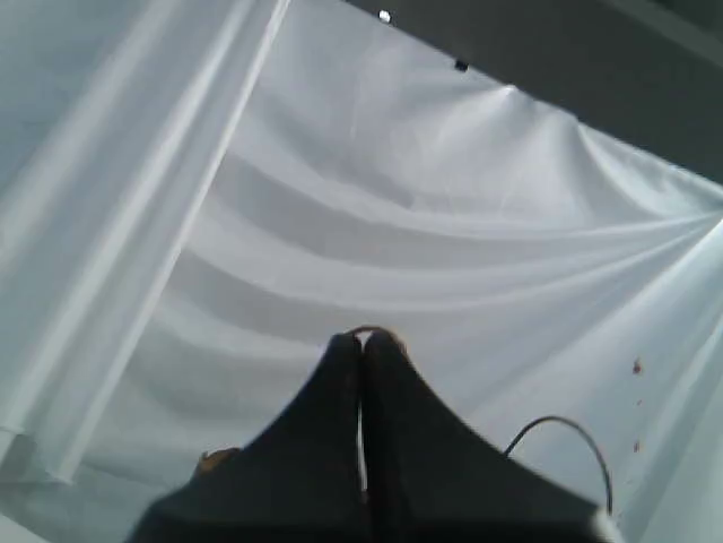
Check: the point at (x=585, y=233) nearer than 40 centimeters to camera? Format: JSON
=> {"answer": false}
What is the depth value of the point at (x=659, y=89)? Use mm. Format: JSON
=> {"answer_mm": 879}
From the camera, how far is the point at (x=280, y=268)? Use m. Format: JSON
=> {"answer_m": 0.900}
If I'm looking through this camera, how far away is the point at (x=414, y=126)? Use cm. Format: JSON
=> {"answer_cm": 94.9}
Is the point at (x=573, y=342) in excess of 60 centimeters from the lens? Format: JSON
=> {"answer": true}
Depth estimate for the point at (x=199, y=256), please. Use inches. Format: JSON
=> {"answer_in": 34.3}
